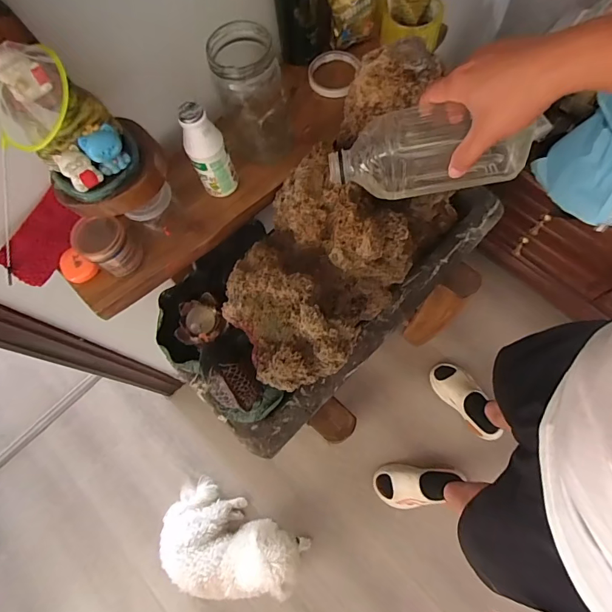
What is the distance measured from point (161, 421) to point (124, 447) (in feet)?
0.544

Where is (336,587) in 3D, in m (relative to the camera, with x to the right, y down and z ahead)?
(0.089, 0.817, 1.137)

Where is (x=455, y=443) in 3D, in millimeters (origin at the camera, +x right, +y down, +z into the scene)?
(478, 439, 1251)

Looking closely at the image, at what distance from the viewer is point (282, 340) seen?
56.5 cm

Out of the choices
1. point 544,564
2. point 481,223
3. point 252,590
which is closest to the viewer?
point 544,564

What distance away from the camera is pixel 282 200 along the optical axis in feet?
1.860

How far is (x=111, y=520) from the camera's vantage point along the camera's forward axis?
1.271 metres

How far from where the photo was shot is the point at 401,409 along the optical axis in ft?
4.296

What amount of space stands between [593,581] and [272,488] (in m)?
0.988

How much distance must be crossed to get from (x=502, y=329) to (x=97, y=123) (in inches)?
49.94

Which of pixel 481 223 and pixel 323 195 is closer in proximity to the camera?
pixel 323 195

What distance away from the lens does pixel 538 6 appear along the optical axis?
1182mm

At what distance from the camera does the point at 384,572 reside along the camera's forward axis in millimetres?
1147

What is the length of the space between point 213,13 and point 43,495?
1.463 m

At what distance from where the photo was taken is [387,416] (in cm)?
130.0

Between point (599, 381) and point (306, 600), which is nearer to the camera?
point (599, 381)

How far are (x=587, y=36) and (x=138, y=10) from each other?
59.0cm

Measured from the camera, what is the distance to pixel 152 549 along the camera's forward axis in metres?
1.211

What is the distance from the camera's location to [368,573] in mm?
1147

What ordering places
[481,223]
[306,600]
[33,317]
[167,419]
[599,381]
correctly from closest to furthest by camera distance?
[599,381], [33,317], [481,223], [306,600], [167,419]

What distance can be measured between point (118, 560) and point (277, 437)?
93.6 centimetres

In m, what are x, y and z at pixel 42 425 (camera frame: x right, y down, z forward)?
(-0.904, 0.409, 1.343)

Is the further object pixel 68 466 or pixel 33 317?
pixel 68 466
